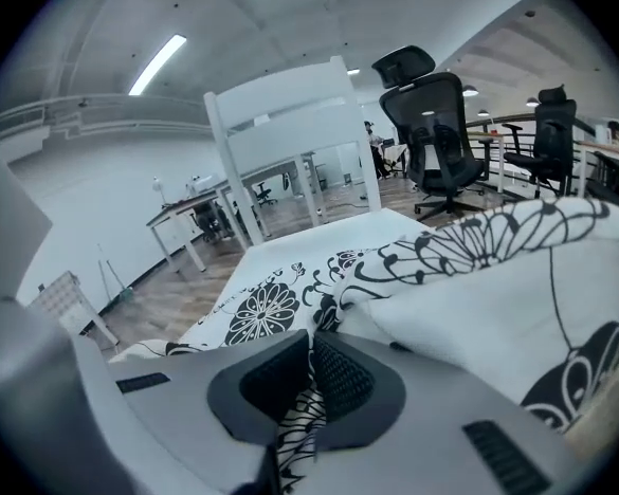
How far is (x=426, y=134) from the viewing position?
0.671m

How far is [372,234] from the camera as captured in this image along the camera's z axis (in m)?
0.285

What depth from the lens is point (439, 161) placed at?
68.2cm

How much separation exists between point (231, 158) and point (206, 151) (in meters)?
4.779

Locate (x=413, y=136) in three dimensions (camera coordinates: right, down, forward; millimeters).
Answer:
(624, -676, 750)

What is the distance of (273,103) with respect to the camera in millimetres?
289

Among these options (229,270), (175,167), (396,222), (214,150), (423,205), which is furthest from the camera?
(214,150)

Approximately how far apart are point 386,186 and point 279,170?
2217mm

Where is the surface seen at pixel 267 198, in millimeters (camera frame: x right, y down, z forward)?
(-1369, -1589, 4955)

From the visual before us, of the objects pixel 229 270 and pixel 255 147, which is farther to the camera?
pixel 229 270

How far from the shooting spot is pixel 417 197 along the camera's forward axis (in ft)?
5.576

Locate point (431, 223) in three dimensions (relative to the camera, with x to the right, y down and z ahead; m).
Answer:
(0.937, -0.187, 1.044)

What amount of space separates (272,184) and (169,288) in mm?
4124

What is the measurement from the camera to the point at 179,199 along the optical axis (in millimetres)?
2900

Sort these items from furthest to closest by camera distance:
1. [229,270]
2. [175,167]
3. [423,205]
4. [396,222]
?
[175,167] → [229,270] → [423,205] → [396,222]

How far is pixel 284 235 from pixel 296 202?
207.6 cm

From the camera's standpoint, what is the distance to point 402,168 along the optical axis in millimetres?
3337

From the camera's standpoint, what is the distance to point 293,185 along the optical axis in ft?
13.926

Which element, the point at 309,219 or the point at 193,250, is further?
the point at 309,219

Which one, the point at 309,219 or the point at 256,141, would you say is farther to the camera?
the point at 309,219

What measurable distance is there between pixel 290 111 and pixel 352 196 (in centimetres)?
253.7

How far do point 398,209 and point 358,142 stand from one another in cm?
142.0

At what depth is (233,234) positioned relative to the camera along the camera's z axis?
262.2cm
